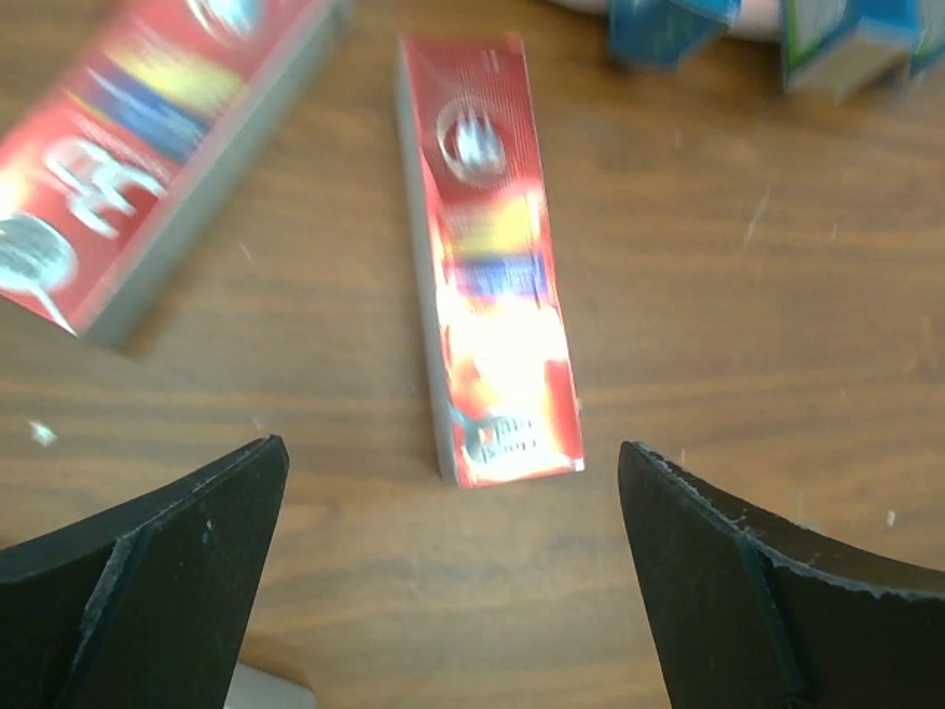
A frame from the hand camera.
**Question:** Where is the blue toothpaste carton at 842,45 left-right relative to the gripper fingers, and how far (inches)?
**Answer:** Right by 7 inches

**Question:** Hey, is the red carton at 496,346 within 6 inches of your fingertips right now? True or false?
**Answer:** True

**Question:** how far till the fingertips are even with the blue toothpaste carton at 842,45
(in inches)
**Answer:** 9 inches

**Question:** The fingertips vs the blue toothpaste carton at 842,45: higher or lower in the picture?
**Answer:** Lower

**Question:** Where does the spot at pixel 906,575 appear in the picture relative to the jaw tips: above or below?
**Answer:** Below

